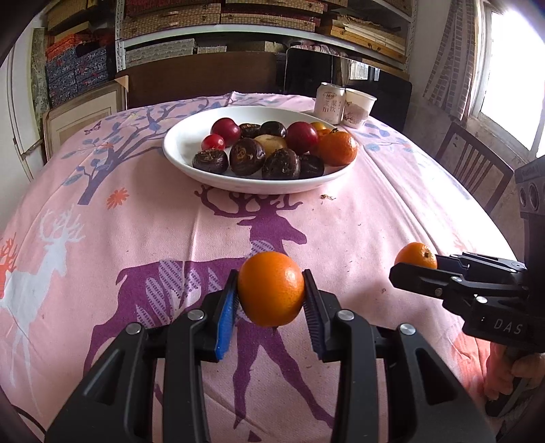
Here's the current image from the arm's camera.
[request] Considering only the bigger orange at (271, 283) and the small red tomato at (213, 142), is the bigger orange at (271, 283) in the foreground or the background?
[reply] The foreground.
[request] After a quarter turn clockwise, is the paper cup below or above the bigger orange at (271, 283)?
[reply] Below.
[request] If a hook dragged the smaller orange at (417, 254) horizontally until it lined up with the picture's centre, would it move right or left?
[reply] Left.
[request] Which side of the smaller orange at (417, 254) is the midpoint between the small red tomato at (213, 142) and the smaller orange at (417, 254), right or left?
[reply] Left.
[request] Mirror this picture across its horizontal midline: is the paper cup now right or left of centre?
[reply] Right.
